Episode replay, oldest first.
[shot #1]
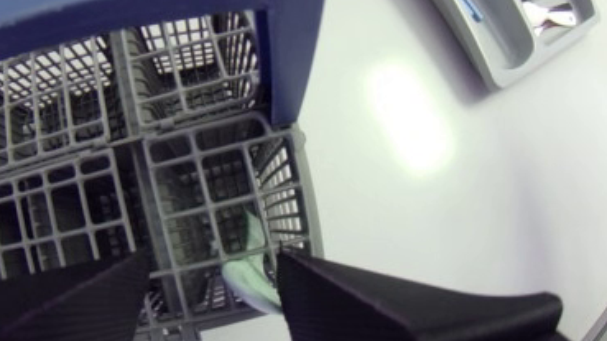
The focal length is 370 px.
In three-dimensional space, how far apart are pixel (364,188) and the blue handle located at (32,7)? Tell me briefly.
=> Best guess: 24.8 centimetres.
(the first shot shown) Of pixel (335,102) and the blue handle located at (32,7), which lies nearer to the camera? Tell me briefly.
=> The blue handle located at (32,7), it seems.
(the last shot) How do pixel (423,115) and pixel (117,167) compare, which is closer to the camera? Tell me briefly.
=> Closer: pixel (117,167)
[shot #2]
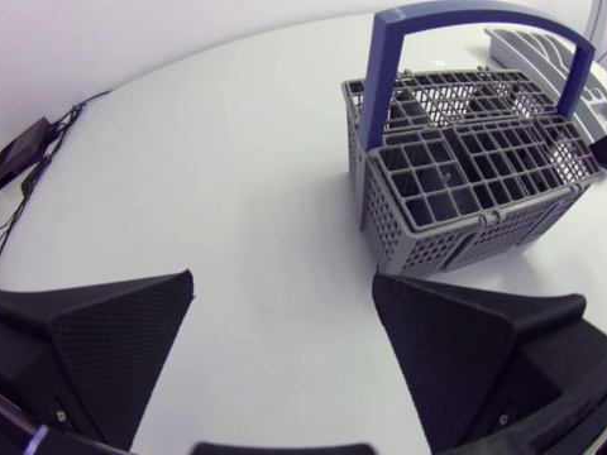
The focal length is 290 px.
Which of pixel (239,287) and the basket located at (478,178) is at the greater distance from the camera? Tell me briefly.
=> pixel (239,287)
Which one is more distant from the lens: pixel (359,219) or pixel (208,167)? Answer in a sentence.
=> Pixel (208,167), it's more distant.
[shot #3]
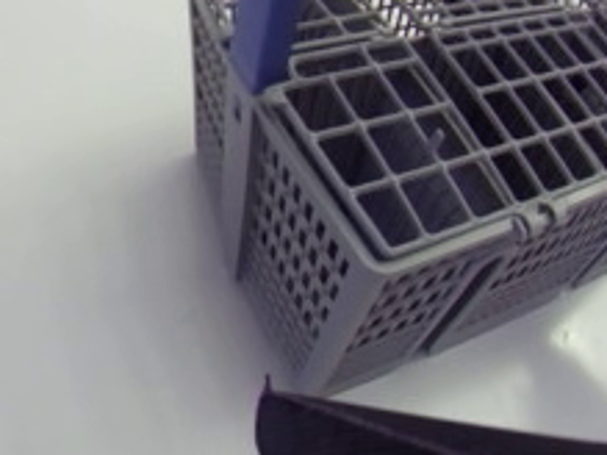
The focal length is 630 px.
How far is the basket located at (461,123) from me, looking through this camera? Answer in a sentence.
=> The depth is 19.2 centimetres.
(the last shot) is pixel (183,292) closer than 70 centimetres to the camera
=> Yes
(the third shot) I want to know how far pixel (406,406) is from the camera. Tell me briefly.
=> 26.5 centimetres or so.
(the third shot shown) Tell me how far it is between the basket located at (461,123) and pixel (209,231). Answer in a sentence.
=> My estimate is 14.5 centimetres.
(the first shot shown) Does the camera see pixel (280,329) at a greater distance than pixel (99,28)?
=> Yes
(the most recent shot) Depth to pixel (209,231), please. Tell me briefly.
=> Approximately 29.6 centimetres.
